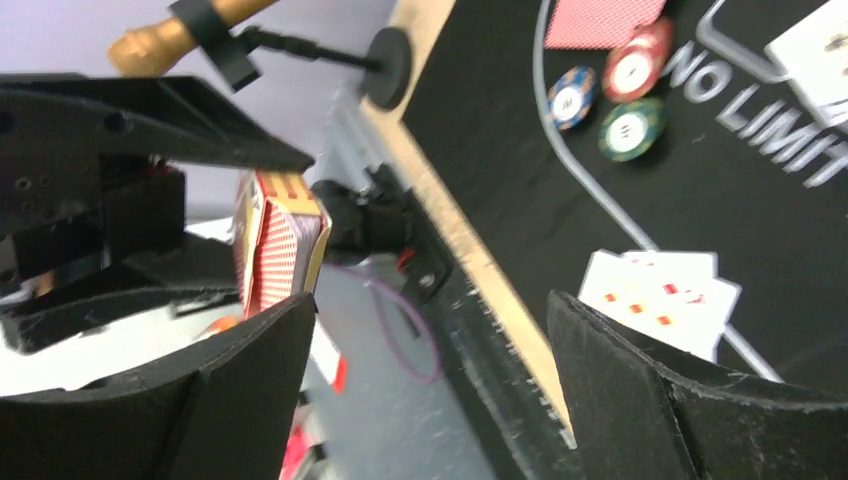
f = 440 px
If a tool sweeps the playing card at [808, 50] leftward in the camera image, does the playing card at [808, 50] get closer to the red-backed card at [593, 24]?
yes
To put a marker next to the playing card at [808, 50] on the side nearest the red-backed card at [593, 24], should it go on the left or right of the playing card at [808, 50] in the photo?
left
